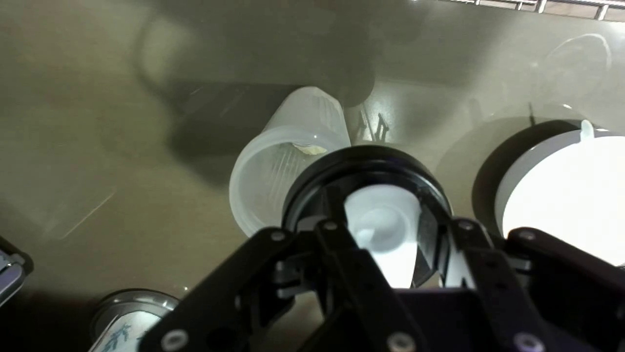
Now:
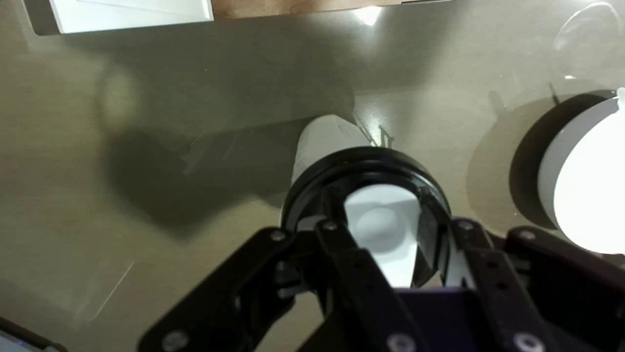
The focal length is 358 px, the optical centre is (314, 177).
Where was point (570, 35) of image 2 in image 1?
[559, 60]
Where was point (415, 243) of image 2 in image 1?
moved
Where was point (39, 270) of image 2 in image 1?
[17, 181]
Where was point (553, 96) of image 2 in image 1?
[531, 116]
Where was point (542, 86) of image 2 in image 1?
[522, 104]
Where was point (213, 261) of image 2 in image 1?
[182, 207]
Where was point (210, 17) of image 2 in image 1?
out of view
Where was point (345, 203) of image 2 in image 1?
moved
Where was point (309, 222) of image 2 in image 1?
moved
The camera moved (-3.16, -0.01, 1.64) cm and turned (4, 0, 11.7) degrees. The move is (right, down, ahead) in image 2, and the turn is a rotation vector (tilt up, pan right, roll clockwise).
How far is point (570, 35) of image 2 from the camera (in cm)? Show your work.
Same point in image 1: (559, 60)
Lens distortion: small
With the camera's turn undone = (559, 60) rotated by (-4, 0, -11.7) degrees = (527, 41)
Shift in x = 527 - 570 = -43 px
Pixels from centre = 527 - 314 = 213 px
Depth = (focal length * move right - pixels from centre * move ahead) / shift = (358 * (-3.16) - 213 * 1.64) / (-43) = (-1131.28 - 349.32) / (-43) = -1480.6 / (-43) = 34.4 cm
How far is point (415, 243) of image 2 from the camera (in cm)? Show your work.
Same point in image 1: it moved, so can't triangulate
Depth by eye ~ 16.8 cm
